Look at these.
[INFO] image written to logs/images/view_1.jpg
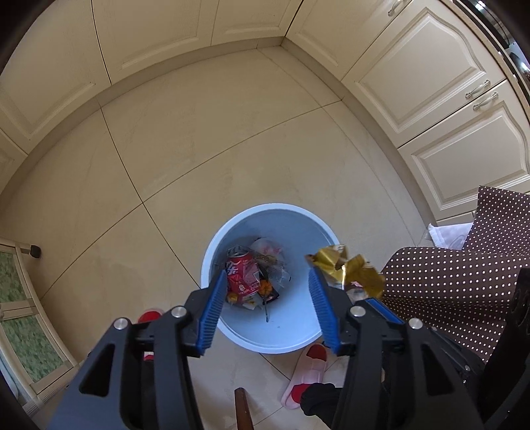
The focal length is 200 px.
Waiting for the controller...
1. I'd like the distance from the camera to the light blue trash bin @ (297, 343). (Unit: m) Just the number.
0.290
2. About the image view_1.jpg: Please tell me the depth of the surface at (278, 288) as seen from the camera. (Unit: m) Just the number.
0.530
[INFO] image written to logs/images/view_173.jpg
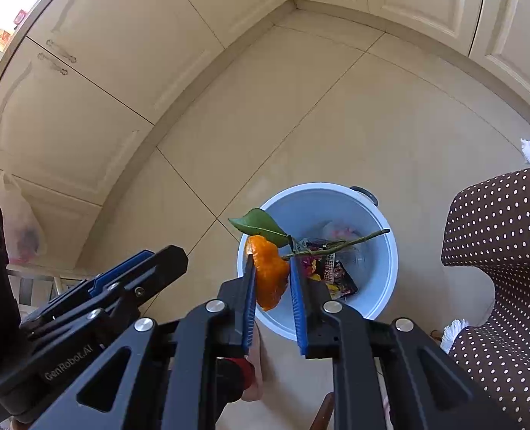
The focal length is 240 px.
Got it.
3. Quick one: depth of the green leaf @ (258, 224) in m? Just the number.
0.156
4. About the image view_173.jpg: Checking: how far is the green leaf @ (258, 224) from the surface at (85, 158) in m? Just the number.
0.877
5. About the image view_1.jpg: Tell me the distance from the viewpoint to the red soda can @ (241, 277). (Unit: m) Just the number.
0.488
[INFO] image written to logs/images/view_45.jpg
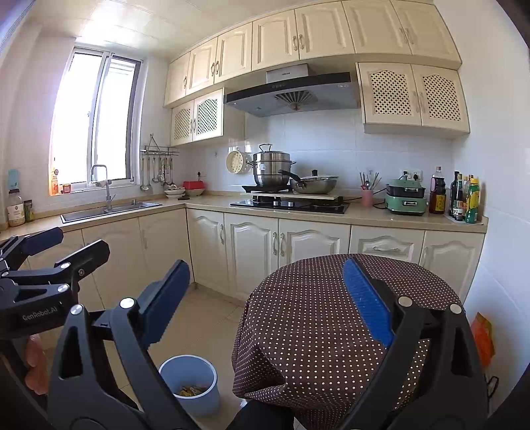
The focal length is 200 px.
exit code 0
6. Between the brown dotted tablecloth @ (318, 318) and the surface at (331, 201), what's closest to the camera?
brown dotted tablecloth @ (318, 318)
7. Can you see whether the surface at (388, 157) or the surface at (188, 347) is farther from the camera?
surface at (388, 157)
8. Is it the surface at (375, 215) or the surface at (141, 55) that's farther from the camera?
surface at (141, 55)
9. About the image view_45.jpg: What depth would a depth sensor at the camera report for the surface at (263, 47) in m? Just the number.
1.200
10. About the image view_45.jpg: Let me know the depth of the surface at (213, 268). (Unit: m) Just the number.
1.509
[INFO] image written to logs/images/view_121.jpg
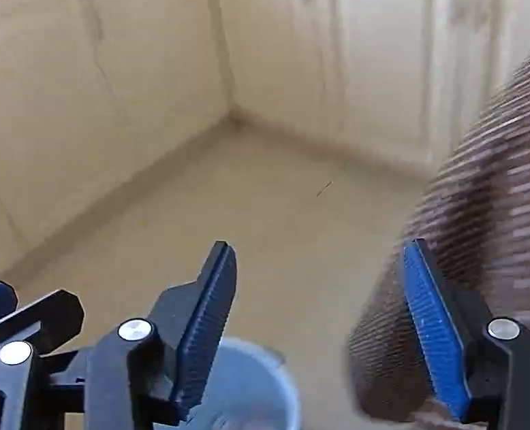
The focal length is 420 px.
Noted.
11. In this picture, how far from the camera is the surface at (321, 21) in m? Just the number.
0.987
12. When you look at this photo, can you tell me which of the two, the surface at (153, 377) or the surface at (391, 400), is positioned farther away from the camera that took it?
surface at (391, 400)
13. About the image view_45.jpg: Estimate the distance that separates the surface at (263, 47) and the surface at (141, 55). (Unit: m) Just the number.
1.456
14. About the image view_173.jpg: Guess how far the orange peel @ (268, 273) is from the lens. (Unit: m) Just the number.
0.110
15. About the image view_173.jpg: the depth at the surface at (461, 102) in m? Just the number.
0.485
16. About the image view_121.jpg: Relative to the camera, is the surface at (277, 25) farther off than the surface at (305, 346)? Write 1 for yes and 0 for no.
1
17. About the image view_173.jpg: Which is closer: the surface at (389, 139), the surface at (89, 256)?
surface at (389, 139)
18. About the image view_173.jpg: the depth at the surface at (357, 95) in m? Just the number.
0.629
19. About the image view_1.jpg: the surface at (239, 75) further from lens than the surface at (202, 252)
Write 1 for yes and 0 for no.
1
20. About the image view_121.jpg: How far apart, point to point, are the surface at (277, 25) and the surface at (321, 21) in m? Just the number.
0.165
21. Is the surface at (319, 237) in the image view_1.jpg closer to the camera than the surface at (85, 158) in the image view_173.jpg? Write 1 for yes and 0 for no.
1
